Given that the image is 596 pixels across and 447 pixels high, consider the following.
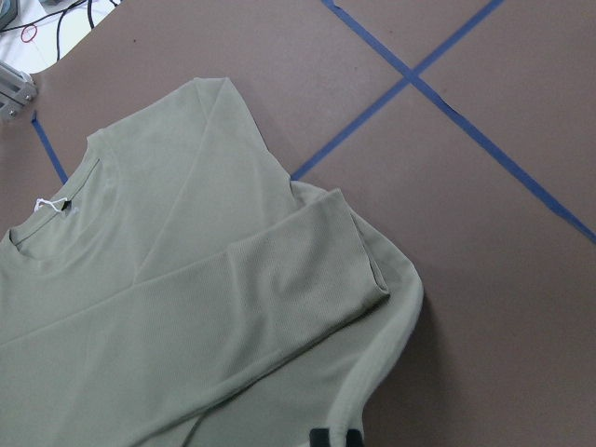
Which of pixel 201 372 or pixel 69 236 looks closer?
pixel 201 372

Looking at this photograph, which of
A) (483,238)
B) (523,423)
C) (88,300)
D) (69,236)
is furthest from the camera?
(69,236)

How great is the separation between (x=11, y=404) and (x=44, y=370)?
0.184ft

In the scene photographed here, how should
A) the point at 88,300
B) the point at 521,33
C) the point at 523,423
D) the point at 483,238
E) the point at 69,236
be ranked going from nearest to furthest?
1. the point at 523,423
2. the point at 483,238
3. the point at 521,33
4. the point at 88,300
5. the point at 69,236

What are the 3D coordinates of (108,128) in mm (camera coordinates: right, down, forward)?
(-250, -123, 564)

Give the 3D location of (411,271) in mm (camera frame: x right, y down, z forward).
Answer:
(104, 46, 400)

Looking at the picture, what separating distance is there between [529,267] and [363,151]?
0.620 feet

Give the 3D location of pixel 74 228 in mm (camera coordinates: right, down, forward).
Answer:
(-281, 8, 539)

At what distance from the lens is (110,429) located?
45.1 centimetres

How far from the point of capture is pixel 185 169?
19.93 inches

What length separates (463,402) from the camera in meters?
0.359

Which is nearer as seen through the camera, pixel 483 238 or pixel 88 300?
pixel 483 238

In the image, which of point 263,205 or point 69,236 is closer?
point 263,205

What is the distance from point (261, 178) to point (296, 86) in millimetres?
119

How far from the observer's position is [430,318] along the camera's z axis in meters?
0.385

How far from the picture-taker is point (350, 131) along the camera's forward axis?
17.97 inches

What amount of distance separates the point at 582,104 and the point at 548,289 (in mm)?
173

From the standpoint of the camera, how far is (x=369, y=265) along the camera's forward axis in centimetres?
41.0

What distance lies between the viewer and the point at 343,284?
41.5cm

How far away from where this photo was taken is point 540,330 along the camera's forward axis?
0.356 m

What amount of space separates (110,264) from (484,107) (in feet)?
1.448

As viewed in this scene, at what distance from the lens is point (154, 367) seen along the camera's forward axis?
456mm

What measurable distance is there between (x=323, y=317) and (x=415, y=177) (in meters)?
0.163
